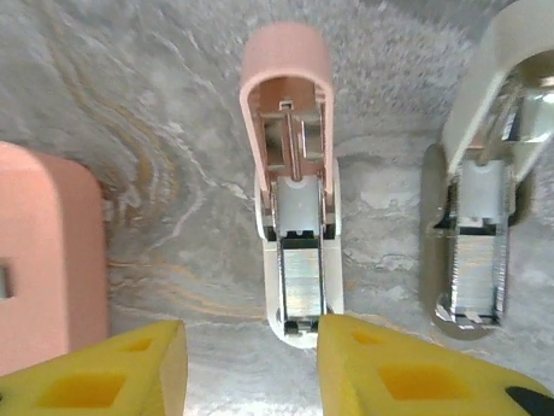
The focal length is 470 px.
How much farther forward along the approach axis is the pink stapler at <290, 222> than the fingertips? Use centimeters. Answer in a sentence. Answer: The forward distance from the fingertips along the gripper's axis to the pink stapler at <290, 222> is 6.1cm.
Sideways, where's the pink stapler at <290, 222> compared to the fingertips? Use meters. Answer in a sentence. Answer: Relative to the jaws, the side-to-side position of the pink stapler at <290, 222> is 0.013m to the right.
